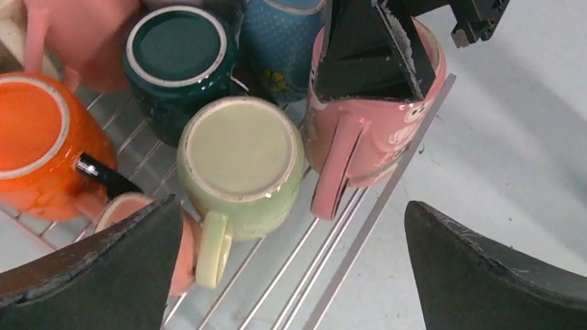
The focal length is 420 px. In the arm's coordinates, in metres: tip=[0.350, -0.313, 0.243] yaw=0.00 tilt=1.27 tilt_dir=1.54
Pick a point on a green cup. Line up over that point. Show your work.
Green cup: at (240, 152)
Going straight down, the gripper lands at: (269, 282)
Offset right in the picture ≈ -0.024 m
Offset up in the picture ≈ 0.066 m
Picture right, in the arm's axes = (cos(yaw), sin(yaw)) = (cos(0.00), sin(0.00)) = (1.000, 0.000)
Picture up, in the arm's axes = (-sin(yaw), cos(yaw)) = (0.000, 1.000)
Move = offset right × picture right + offset up × picture up = -0.024 × (1.000, 0.000) + 0.066 × (0.000, 1.000) = (-0.024, 0.066) m
Goal = tip + move = (0.350, -0.313) + (-0.024, 0.066) = (0.326, -0.247) m
Distance to move = √((-0.024)² + 0.066²) = 0.070 m
Lined up to begin with (within 0.02 m)? 0.070 ≥ 0.02, so no
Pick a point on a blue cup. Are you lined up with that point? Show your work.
Blue cup: at (282, 24)
Going straight down, the gripper lands at: (269, 282)
Offset right in the picture ≈ 0.002 m
Offset up in the picture ≈ 0.163 m
Picture right, in the arm's axes = (cos(yaw), sin(yaw)) = (cos(0.00), sin(0.00)) = (1.000, 0.000)
Picture up, in the arm's axes = (-sin(yaw), cos(yaw)) = (0.000, 1.000)
Move = offset right × picture right + offset up × picture up = 0.002 × (1.000, 0.000) + 0.163 × (0.000, 1.000) = (0.002, 0.163) m
Goal = tip + move = (0.350, -0.313) + (0.002, 0.163) = (0.352, -0.150) m
Distance to move = √(0.002² + 0.163²) = 0.163 m
Lined up (within 0.02 m)? 0.163 ≥ 0.02, so no
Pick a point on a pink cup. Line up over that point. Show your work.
Pink cup: at (81, 1)
Going straight down, the gripper lands at: (269, 282)
Offset right in the picture ≈ -0.139 m
Offset up in the picture ≈ 0.173 m
Picture right, in the arm's axes = (cos(yaw), sin(yaw)) = (cos(0.00), sin(0.00)) = (1.000, 0.000)
Picture up, in the arm's axes = (-sin(yaw), cos(yaw)) = (0.000, 1.000)
Move = offset right × picture right + offset up × picture up = -0.139 × (1.000, 0.000) + 0.173 × (0.000, 1.000) = (-0.139, 0.173) m
Goal = tip + move = (0.350, -0.313) + (-0.139, 0.173) = (0.211, -0.140) m
Distance to move = √((-0.139)² + 0.173²) = 0.222 m
Lined up to begin with (within 0.02 m)? 0.222 ≥ 0.02, so no
